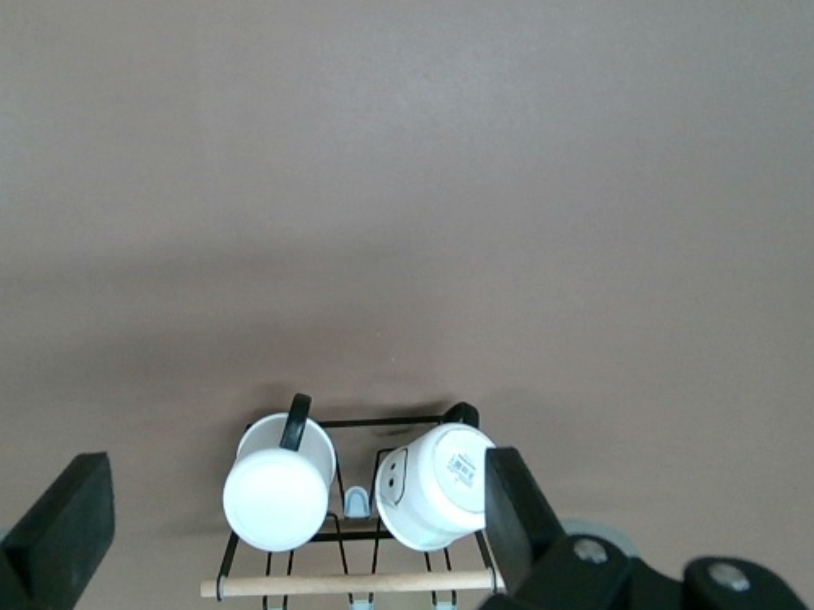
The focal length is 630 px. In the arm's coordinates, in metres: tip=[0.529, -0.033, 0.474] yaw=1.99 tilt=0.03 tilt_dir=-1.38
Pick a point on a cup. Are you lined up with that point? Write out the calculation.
Cup: pixel (278, 485)
Where the gripper would land: (339, 238)
Gap right in the image ≈ -0.050 m
Gap up in the image ≈ -0.183 m
Image right, in the arm's axes = (cos(yaw), sin(yaw)) = (cos(1.99), sin(1.99)) = (-0.407, 0.913)
Image up, in the arm's axes = (-sin(yaw), cos(yaw)) = (-0.913, -0.407)
Move = gap right × image right + gap up × image up = -0.050 × (-0.407, 0.913) + (-0.183) × (-0.913, -0.407) = (0.187, 0.029) m
New position = tip + move = (0.529, -0.033) + (0.187, 0.029) = (0.716, -0.004) m
Length of the move = √(0.187² + 0.029²) = 0.189 m
Lined up (within 0.02 m)? 0.189 ≥ 0.02, so no
